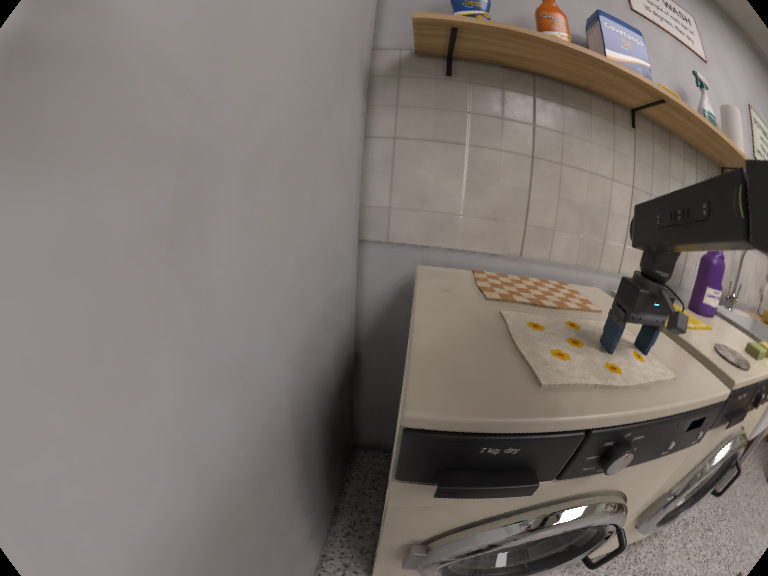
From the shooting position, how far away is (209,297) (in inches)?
8.58

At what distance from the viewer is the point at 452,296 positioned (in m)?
0.547

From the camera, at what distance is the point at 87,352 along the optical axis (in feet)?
0.307

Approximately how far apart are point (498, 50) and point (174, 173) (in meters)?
0.788

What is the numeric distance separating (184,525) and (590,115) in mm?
1200

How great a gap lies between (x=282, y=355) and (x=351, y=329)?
1.585 ft

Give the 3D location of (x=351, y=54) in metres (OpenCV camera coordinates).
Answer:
(-0.073, -0.523, 0.470)

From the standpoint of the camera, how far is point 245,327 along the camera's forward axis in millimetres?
283

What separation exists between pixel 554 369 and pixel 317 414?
19.35 inches

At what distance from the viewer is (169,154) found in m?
0.142

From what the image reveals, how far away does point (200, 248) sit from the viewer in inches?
7.83

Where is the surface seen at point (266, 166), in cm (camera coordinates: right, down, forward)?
(-13.5, -13.9, 28.0)

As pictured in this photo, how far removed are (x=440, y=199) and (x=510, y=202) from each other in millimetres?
204

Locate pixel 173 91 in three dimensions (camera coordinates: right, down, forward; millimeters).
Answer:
(-151, -141, 124)

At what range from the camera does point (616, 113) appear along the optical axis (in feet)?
1.806

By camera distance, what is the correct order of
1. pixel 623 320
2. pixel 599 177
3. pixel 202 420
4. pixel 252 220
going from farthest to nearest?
pixel 599 177 → pixel 623 320 → pixel 252 220 → pixel 202 420

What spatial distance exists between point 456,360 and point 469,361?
1.7cm

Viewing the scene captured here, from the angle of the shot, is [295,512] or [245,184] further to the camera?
[295,512]

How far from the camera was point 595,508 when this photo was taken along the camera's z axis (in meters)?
0.241

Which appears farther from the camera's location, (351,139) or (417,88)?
(417,88)

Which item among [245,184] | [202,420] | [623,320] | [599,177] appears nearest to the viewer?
[202,420]

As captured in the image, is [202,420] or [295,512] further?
[295,512]

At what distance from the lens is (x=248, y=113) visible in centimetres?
22.1
